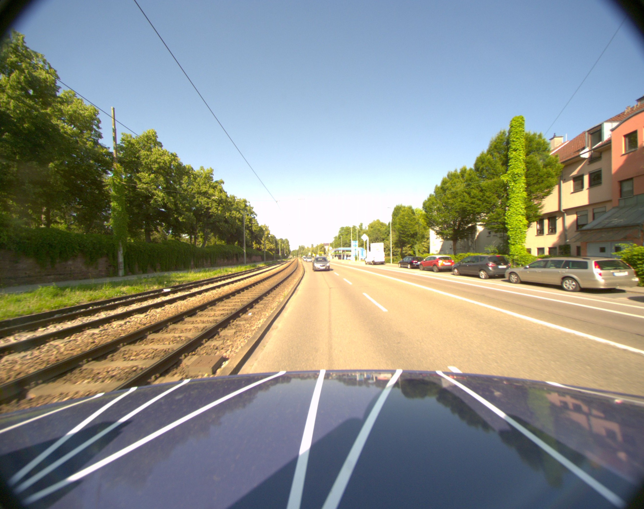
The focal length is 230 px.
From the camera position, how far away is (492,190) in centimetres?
1760

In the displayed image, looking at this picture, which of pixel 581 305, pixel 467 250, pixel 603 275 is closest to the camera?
pixel 581 305

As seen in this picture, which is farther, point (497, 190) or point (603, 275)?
point (497, 190)

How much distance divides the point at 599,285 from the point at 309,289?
39.0ft

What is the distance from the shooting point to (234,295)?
32.9ft

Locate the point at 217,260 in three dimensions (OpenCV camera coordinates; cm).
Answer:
(-1514, 48, 3245)

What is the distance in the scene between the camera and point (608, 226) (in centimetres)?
1342

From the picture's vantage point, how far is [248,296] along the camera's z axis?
33.5 ft

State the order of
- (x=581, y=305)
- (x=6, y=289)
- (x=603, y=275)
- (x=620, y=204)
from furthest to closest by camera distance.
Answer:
(x=620, y=204) > (x=6, y=289) > (x=603, y=275) > (x=581, y=305)

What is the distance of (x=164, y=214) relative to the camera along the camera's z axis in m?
26.2

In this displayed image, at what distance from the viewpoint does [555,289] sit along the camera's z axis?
1114 centimetres

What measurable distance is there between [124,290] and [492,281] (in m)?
20.3

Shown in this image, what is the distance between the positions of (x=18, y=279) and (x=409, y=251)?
55587 millimetres

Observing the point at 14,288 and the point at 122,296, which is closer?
the point at 122,296

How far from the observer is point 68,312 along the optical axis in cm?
681

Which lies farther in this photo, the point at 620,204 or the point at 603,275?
the point at 620,204

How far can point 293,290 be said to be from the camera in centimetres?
1082

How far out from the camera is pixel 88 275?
1497 cm

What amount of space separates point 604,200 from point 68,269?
116 ft

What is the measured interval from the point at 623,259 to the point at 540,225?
12547 millimetres

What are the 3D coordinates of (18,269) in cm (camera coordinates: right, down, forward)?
(-1555, 61, 1152)

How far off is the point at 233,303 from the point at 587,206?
25101mm

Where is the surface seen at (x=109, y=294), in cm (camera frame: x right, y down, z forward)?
(-848, 150, 896)
